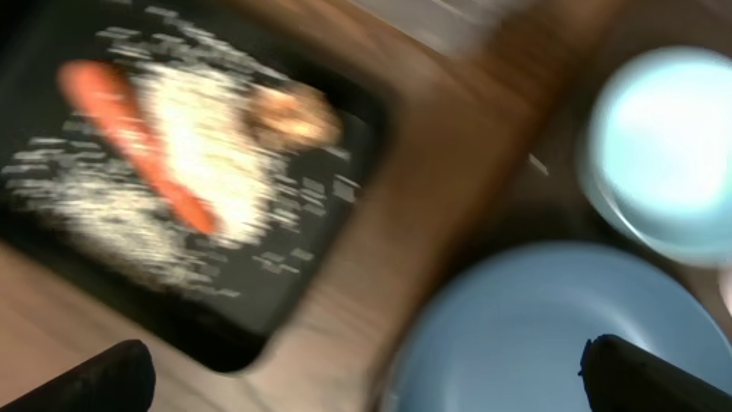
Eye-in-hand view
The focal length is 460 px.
Question: How far does the camera sit from the spot at pixel <256, 298>?
A. 29.8 cm
B. 85.4 cm
C. 50.4 cm
Answer: A

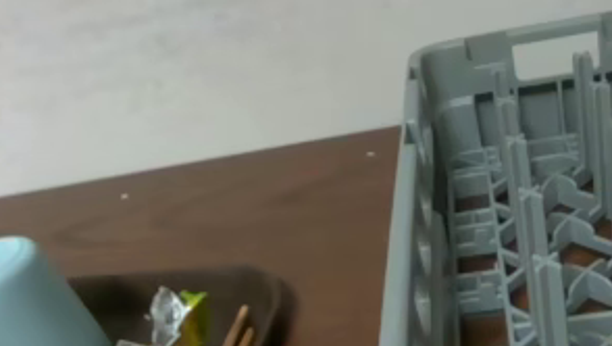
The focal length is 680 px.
Question: How far does the camera sit from the spot at pixel <525, 292>?
A. 82.1 cm
B. 35.3 cm
C. 53.8 cm
Answer: B

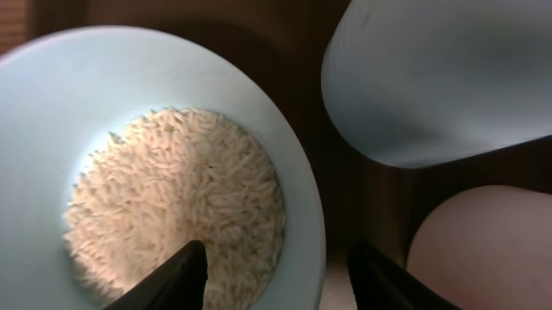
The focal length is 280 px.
Question: How far does the camera sit from the spot at pixel <401, 288>?
A. 6.1 cm
B. 11.1 cm
Answer: A

